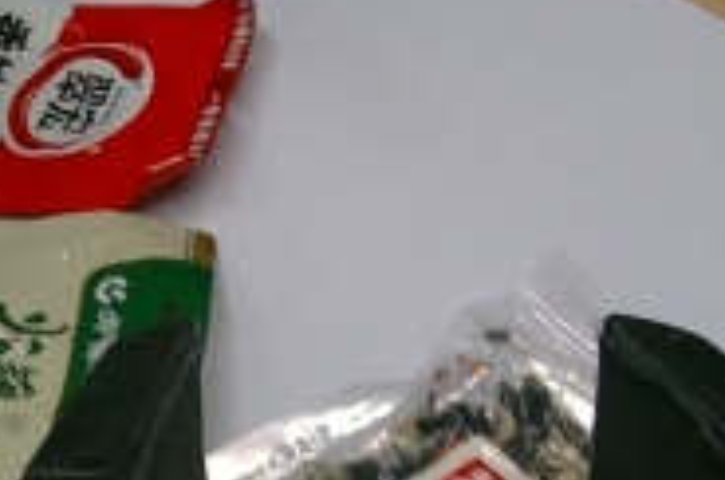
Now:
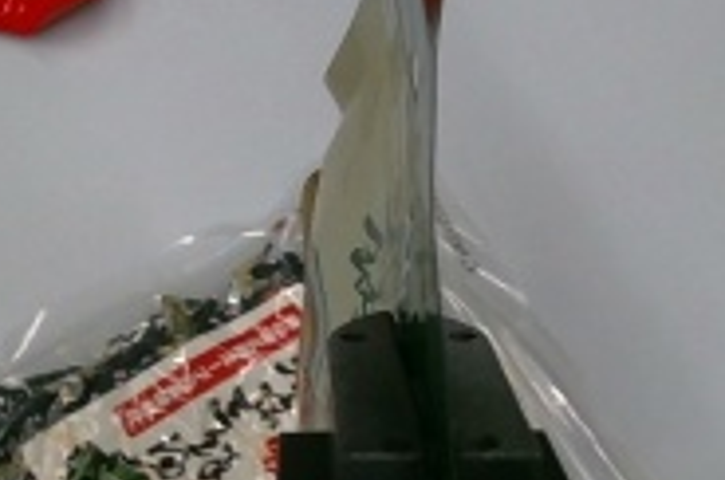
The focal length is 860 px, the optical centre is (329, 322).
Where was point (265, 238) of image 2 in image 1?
[427, 388]
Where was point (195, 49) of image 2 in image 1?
[304, 222]
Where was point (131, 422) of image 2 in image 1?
out of view
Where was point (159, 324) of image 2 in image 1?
out of view
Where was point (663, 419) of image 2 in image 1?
out of view
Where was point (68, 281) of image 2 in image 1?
hidden
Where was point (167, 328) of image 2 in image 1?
out of view
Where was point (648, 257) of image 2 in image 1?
out of view
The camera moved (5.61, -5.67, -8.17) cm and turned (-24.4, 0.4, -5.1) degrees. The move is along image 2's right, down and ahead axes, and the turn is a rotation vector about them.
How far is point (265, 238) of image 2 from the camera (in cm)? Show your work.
Same point in image 1: (427, 388)
Lens distortion: small
Corrected for the turn = (427, 388) rotated by (24.4, -0.4, 5.1) degrees = (437, 18)
Disparity in y = 18 − 238 = -220 px
Pixels from centre = 18 − 322 = -304 px
Depth = (focal length × move down − pixels from centre × move ahead) / disparity = (860 × (-5.67) − (-304) × (-8.17)) / (-220) = (-4876.2 − 2483.68) / (-220) = -7359.88 / (-220) = 33.5 cm
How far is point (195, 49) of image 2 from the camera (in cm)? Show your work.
Same point in image 1: (304, 222)
Lens distortion: small
Corrected for the turn = (304, 222) rotated by (24.4, -0.4, 5.1) degrees = (322, -198)
Disparity in y = -198 − 49 = -247 px
Pixels from centre = -198 − 322 = -520 px
Depth = (focal length × move down − pixels from centre × move ahead) / disparity = (860 × (-5.67) − (-520) × (-8.17)) / (-247) = (-4876.2 − 4248.4) / (-247) = -9124.6 / (-247) = 36.9 cm
